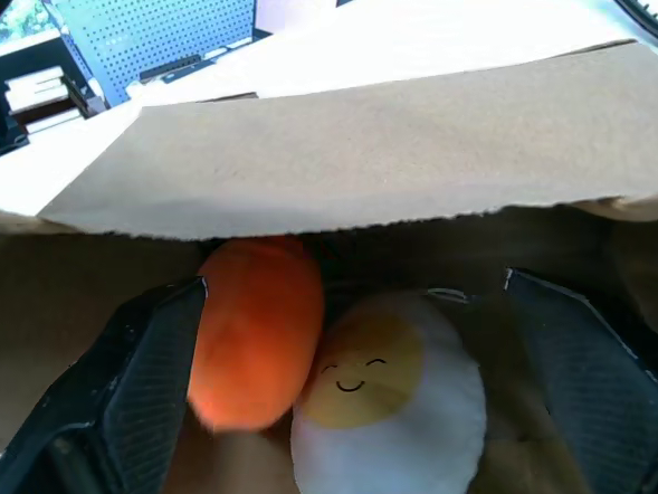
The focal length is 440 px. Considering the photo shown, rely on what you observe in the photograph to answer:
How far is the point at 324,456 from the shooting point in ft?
0.426

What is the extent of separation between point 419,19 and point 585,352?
1.474 feet

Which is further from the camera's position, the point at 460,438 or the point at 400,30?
the point at 400,30

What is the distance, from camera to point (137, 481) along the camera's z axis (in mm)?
65

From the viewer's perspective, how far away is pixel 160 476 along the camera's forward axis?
0.072m

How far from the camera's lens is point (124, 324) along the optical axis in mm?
72

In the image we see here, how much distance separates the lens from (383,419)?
0.434 ft

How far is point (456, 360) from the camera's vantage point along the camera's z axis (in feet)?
0.484

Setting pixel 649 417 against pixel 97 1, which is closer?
pixel 649 417

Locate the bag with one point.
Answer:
(354,163)

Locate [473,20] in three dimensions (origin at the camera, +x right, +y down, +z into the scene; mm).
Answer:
(137, -215, 417)

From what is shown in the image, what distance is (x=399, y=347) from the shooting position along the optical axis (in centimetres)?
15.0

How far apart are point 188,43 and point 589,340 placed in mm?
938

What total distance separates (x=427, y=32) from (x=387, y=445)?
1.315 ft

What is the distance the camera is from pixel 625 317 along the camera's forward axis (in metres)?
0.073

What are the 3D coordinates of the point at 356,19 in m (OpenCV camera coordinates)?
(0.031, -0.251, 0.480)
